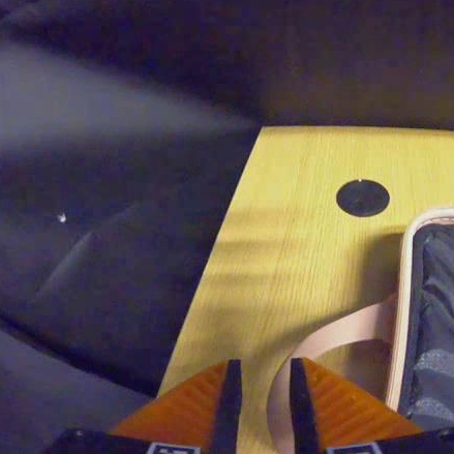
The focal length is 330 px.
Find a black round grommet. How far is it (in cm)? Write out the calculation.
Location: (361, 198)
Endpoints: (336, 198), (389, 198)
Span in pixels = 389 - 336 = 53 px
Physical span ≈ 5.8 cm
Distance from the camera = focal length * physical span / span in pixels = 330 * 5.8 / 53 = 36.1 cm
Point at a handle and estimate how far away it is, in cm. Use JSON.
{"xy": [318, 341], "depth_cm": 21.6}
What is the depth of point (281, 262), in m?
0.312
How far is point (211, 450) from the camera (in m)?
0.072
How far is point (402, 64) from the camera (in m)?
0.280
